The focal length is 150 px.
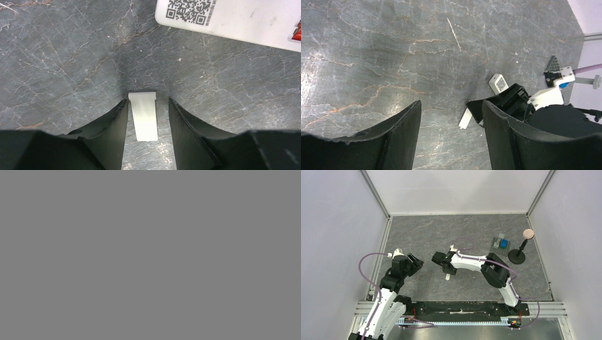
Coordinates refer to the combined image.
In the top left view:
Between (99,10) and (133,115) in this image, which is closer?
(99,10)

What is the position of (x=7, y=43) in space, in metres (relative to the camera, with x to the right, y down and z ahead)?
(-0.127, -0.037, 0.136)

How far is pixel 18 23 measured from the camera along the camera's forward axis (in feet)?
0.418

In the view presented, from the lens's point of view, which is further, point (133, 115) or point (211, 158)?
point (133, 115)

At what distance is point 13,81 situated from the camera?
15.4 cm

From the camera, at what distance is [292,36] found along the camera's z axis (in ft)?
0.327

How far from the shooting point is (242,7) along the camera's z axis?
3.67 inches

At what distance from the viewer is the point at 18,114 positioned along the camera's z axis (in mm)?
174

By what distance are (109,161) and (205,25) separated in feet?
0.327

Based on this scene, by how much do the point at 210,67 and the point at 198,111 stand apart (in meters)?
0.048

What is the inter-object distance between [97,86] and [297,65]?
0.584 ft

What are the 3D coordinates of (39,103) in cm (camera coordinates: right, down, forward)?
(-11.9, 2.0, 16.5)

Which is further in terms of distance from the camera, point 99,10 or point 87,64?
point 87,64

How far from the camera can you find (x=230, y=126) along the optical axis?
161 mm

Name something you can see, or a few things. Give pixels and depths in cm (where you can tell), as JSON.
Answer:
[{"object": "remote", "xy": [234, 21], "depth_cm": 9.7}, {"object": "battery", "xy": [297, 33]}, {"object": "black-and-white code sticker", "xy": [190, 10], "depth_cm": 9.6}]

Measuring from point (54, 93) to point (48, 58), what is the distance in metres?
0.037

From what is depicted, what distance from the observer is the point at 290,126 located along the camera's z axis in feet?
0.511

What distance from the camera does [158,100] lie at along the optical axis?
152 mm
